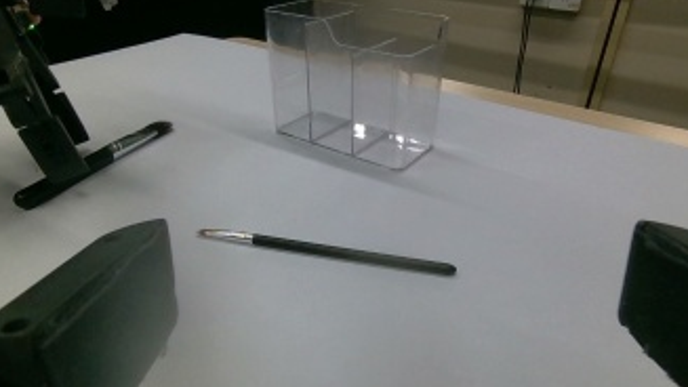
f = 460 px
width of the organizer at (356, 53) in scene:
130 mm
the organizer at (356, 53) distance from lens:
306 mm
